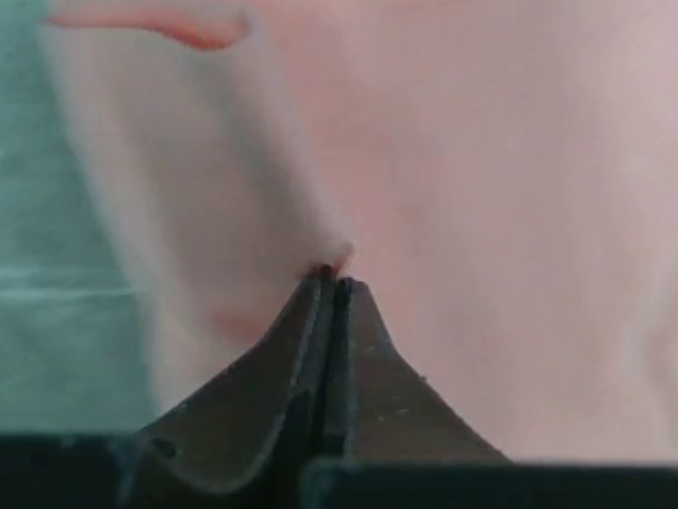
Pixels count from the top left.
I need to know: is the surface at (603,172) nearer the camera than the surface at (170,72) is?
no

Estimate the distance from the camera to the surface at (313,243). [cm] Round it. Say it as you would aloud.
twenty centimetres

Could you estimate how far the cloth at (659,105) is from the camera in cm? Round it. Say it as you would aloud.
twenty-one centimetres

